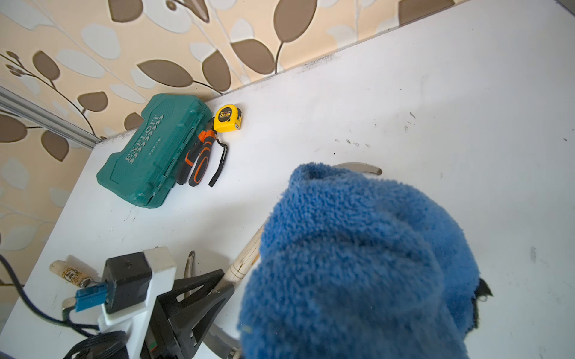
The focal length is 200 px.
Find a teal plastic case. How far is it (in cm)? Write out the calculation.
Position in the image: (136, 173)
Edge pixels: (123, 198), (189, 95)
Span in pixels = √((189 - 123)² + (198 - 95)²) = 122 px
True span ≈ 24.0 cm
Depth = focal length · true span / span in pixels = 200 · 24.0 / 122 = 39.3 cm
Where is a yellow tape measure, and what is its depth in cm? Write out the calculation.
Position in the image: (228, 115)
Edge pixels: (214, 118), (241, 118)
Span in pixels = 241 - 214 = 27 px
True span ≈ 6.0 cm
Depth = focal length · true span / span in pixels = 200 · 6.0 / 27 = 44.4 cm
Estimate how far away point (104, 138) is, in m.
0.677
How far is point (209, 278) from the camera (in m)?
0.278
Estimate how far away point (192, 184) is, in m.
0.392
